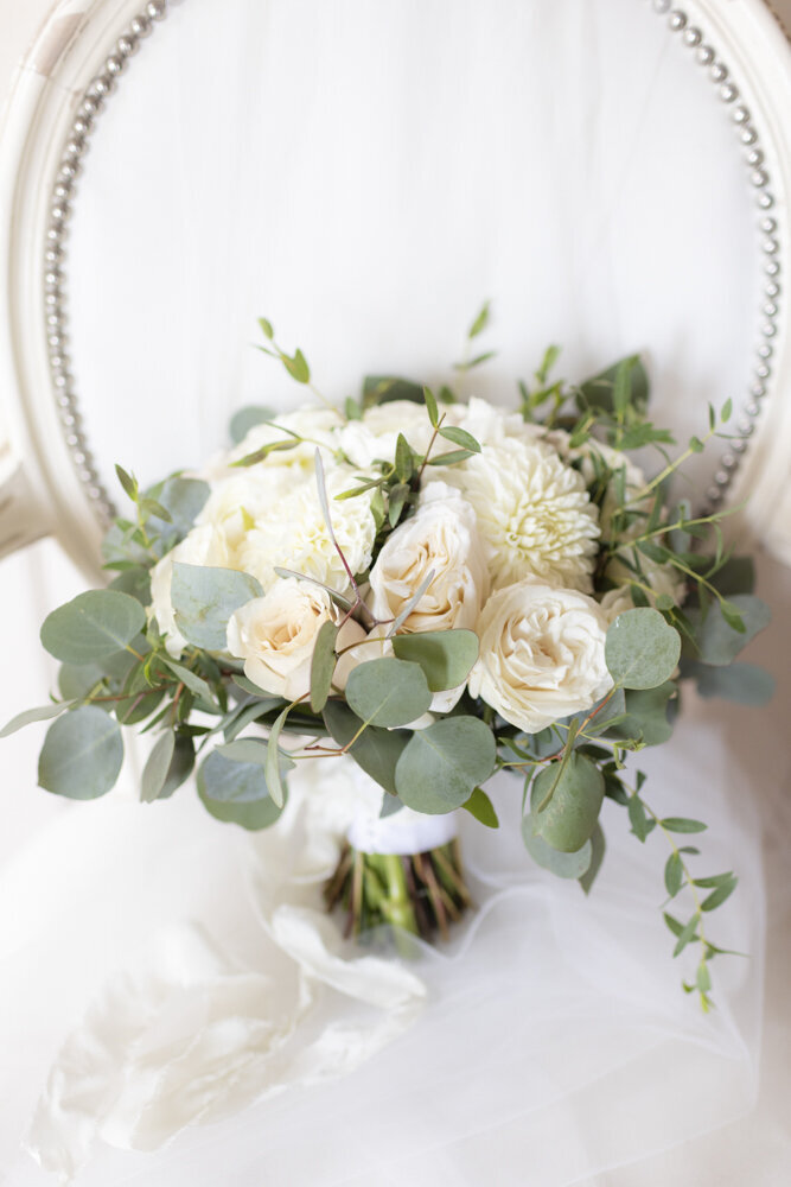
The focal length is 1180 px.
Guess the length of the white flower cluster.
19.4 cm
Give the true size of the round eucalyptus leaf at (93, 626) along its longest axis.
4.4 cm
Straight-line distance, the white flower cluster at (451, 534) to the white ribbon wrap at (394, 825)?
19.6 cm
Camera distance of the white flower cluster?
46.1 cm
